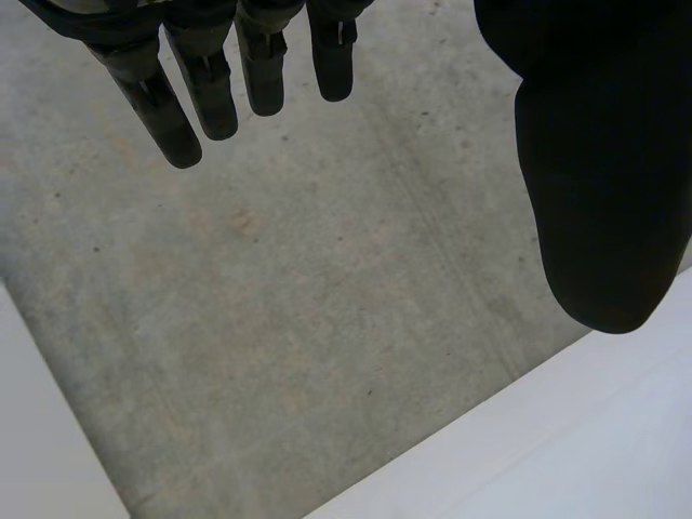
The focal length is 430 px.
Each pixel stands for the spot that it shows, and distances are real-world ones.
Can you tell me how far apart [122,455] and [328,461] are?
0.913ft

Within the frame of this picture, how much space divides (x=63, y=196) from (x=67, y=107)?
0.409 feet

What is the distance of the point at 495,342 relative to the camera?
2.091 feet

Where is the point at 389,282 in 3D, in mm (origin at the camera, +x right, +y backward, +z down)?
(63, -624, 29)

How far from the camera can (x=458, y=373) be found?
0.627 meters

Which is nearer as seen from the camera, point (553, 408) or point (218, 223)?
point (553, 408)

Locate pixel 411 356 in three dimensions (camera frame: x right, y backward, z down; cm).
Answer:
(9.4, -62.1, 13.6)

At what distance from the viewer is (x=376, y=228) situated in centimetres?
62.7

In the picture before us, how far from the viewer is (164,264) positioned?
1.929 ft

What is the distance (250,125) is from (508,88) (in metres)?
0.408

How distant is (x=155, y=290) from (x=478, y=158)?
1.685 ft

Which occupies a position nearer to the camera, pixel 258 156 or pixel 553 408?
pixel 553 408

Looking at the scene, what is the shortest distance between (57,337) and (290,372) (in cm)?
31.6

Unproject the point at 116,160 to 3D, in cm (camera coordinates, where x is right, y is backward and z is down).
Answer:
(-32.2, -58.8, -14.3)

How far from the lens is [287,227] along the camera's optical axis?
2.004 ft

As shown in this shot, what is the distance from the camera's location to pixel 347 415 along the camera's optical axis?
0.605 metres

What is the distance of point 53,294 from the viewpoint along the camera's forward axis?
22.43 inches

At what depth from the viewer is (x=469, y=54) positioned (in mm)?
664

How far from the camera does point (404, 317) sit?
2.046ft

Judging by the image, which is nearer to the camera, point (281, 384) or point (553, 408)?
point (553, 408)

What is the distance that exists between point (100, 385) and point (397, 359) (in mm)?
411
